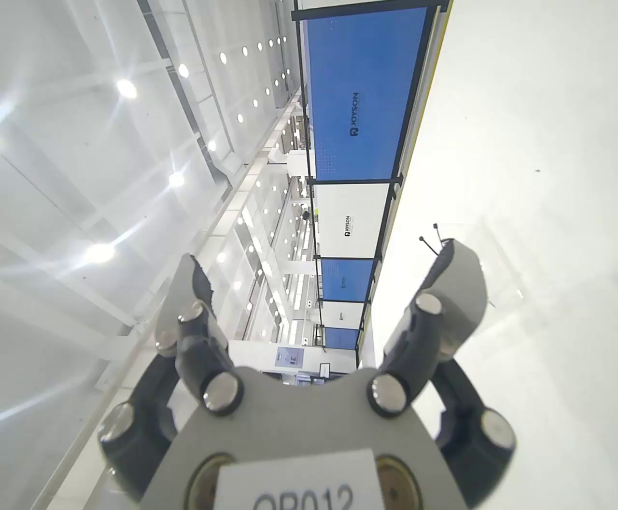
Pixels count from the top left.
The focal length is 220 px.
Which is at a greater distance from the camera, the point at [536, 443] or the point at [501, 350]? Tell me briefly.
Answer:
The point at [501, 350] is the farther one.
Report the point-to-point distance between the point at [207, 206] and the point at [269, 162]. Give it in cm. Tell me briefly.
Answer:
It comes to 175.5cm.
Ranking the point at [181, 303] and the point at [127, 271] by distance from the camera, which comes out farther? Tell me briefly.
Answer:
Looks like the point at [127, 271].
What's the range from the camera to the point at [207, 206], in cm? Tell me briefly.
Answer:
Around 367.8cm.
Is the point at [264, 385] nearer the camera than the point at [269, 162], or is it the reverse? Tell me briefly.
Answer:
It looks like the point at [264, 385] is nearer.
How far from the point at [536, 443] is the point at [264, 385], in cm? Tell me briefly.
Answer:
~23.7cm
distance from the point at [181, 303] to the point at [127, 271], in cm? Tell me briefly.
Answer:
Roughly 333.7cm.
